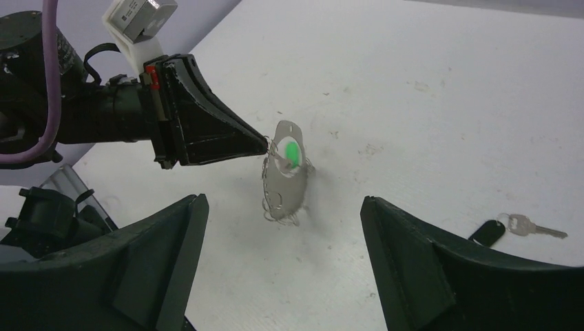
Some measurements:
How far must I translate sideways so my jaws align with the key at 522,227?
26.8 centimeters to the right to line up with the key at 522,227.
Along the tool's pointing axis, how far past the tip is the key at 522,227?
8.0 centimeters or so.
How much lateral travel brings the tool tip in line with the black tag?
Estimate: 23.4 centimeters to the right.
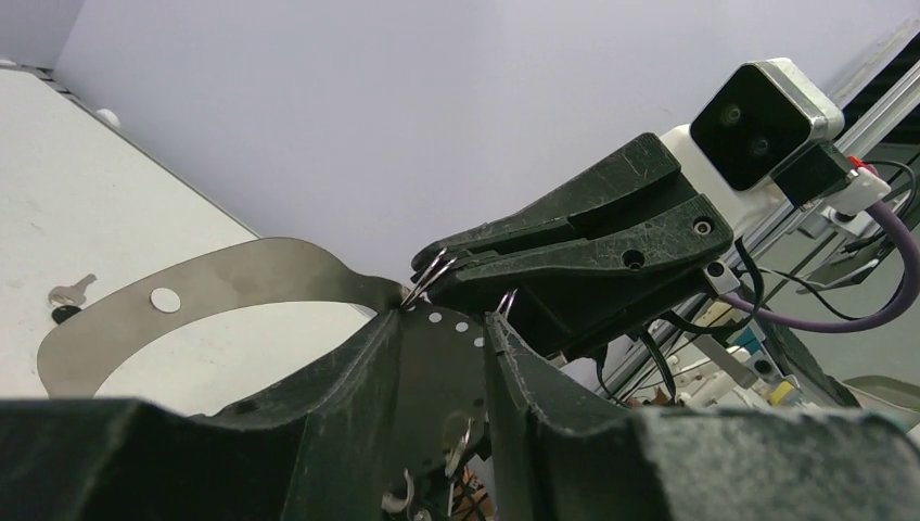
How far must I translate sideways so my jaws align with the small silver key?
34.6 centimeters to the left to line up with the small silver key.
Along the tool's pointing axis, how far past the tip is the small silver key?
15.7 centimeters or so.
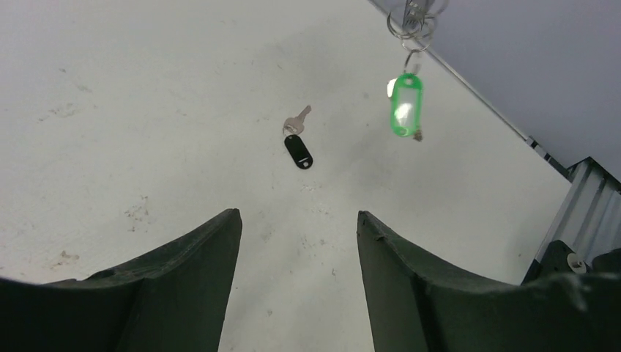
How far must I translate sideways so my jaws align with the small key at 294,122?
1.7 centimeters to the left to line up with the small key at 294,122.
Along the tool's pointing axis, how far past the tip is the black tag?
20.0 centimeters or so.
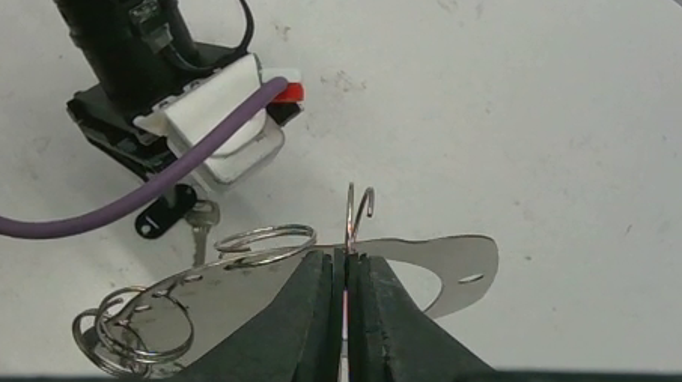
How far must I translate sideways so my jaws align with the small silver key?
10.3 centimeters to the left to line up with the small silver key.
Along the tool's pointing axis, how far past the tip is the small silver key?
19.2 centimeters or so.
